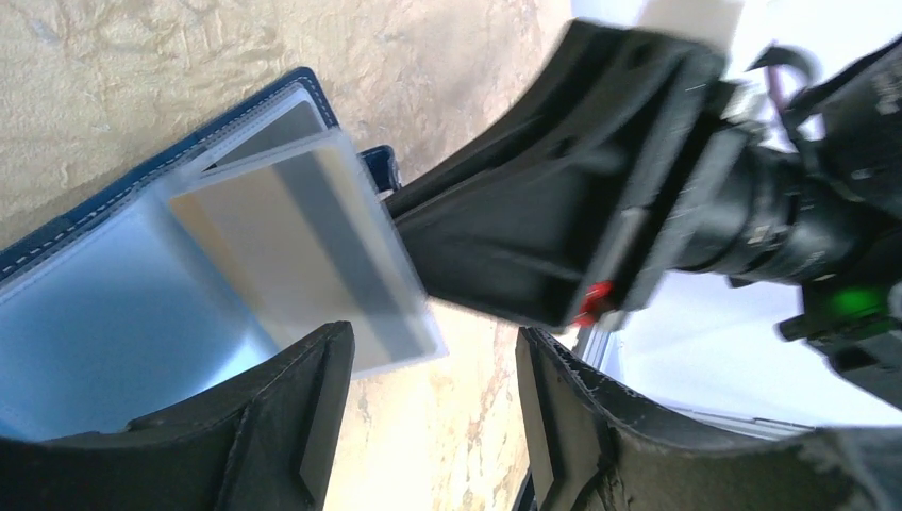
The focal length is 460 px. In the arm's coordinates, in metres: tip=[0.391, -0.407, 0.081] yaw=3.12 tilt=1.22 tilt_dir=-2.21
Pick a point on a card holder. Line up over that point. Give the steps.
Card holder: pixel (133, 329)
Spot straight below the gripper: (389, 330)
Offset right in the image ≈ -0.061 m
Offset up in the image ≈ 0.003 m
Image right, in the arm's axes = (cos(yaw), sin(yaw)) = (cos(3.12), sin(3.12)) = (-1.000, 0.022)
Image up, in the arm's axes = (-sin(yaw), cos(yaw)) = (-0.022, -1.000)
Move = offset right × image right + offset up × image up = -0.061 × (-1.000, 0.022) + 0.003 × (-0.022, -1.000) = (0.061, -0.004) m
Goal = tip + move = (0.391, -0.407) + (0.061, -0.004) = (0.452, -0.411) m
Distance to move = √(0.061² + (-0.004)²) = 0.061 m
Lined up already (within 0.02 m)? 0.061 ≥ 0.02, so no
